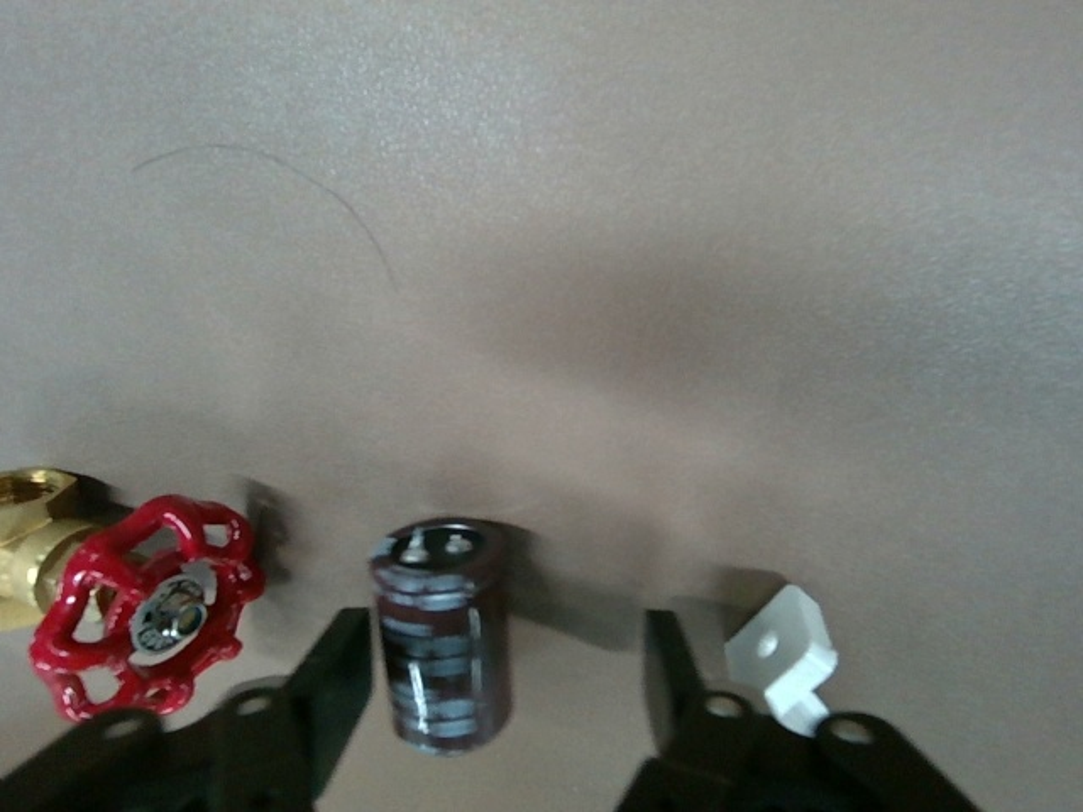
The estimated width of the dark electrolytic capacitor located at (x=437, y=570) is 2.7 cm.
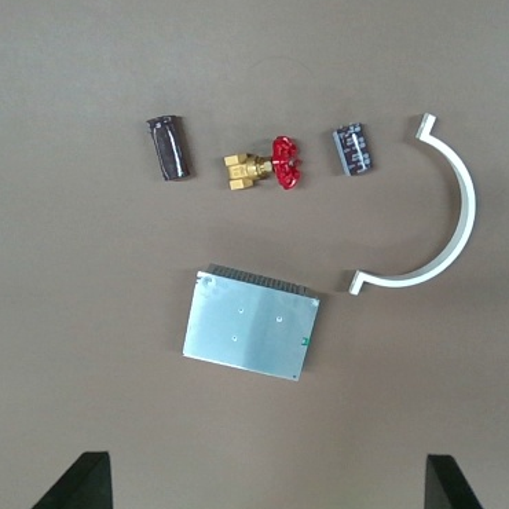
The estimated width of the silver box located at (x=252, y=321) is 12.8 cm.
